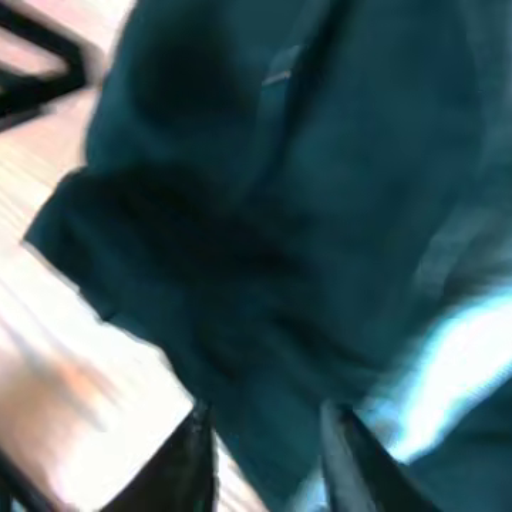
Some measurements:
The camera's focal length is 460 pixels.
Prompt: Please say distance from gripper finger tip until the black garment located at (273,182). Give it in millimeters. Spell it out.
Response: one hundred sixty-three millimetres

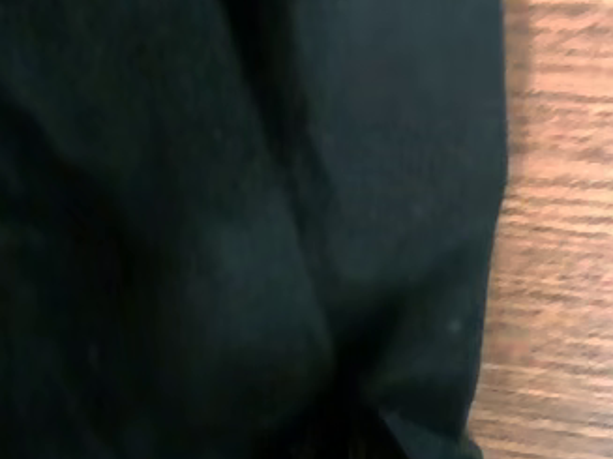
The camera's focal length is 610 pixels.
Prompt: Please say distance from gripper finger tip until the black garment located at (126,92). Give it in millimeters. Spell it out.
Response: sixty-one millimetres

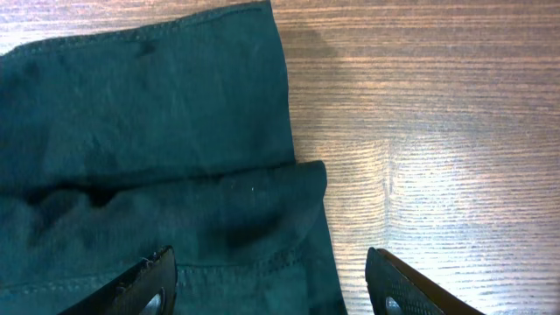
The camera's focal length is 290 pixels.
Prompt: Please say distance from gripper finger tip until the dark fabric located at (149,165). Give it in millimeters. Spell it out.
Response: ninety-five millimetres

